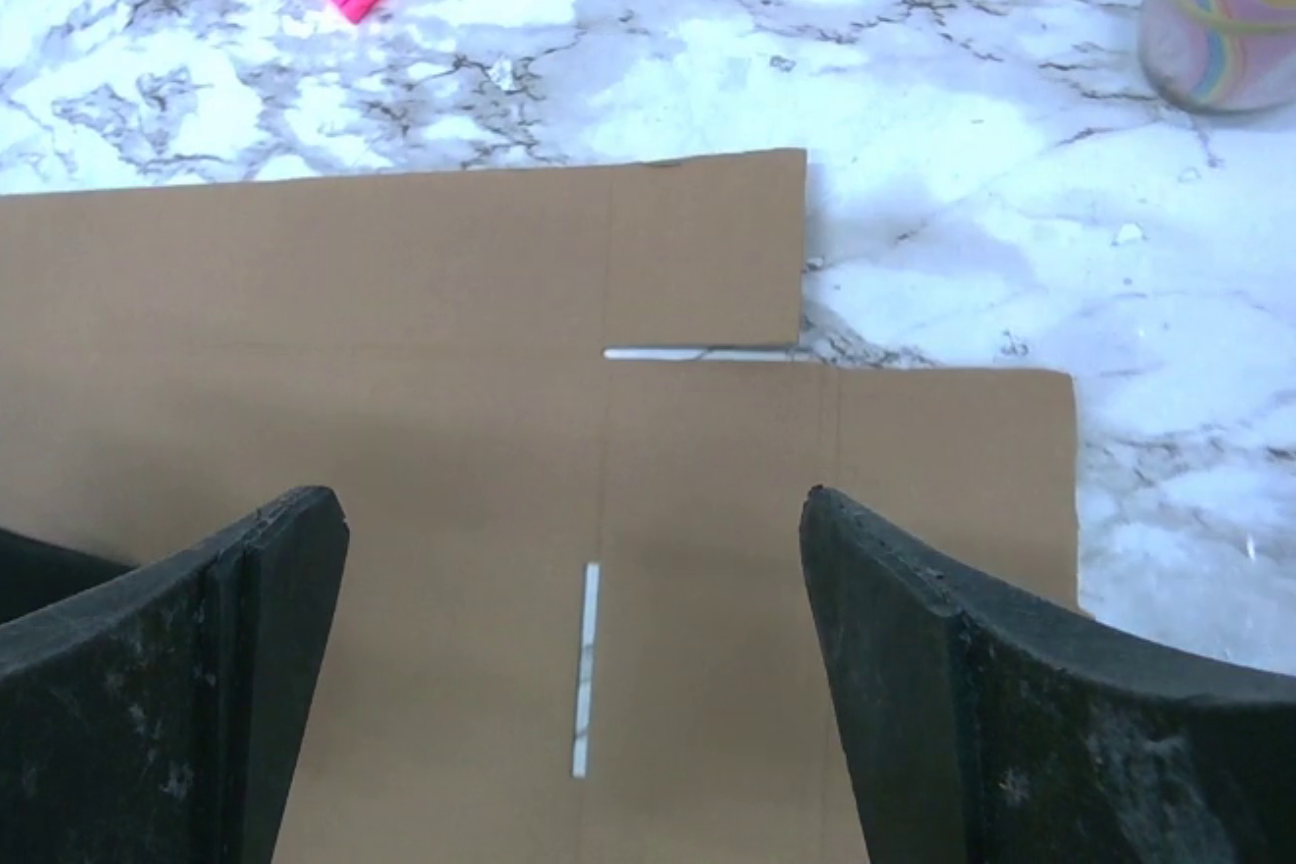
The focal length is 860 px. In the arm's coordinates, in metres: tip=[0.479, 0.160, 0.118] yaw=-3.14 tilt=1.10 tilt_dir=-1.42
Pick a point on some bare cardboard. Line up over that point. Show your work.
Bare cardboard: pixel (248, 338)
Going straight down, the gripper lands at: (676, 534)
Gap right in the image ≈ -0.147 m
Gap up in the image ≈ 0.068 m
Image right, in the arm's axes = (cos(yaw), sin(yaw)) = (cos(-3.14), sin(-3.14)) = (-1.000, -0.002)
Image up, in the arm's axes = (-sin(yaw), cos(yaw)) = (0.002, -1.000)
Move = gap right × image right + gap up × image up = -0.147 × (-1.000, -0.002) + 0.068 × (0.002, -1.000) = (0.147, -0.068) m
New position = tip + move = (0.479, 0.160) + (0.147, -0.068) = (0.626, 0.092) m
Length of the move = √(0.147² + (-0.068)²) = 0.162 m
Lined up before the move (within 0.02 m)? 0.162 ≥ 0.02, so no
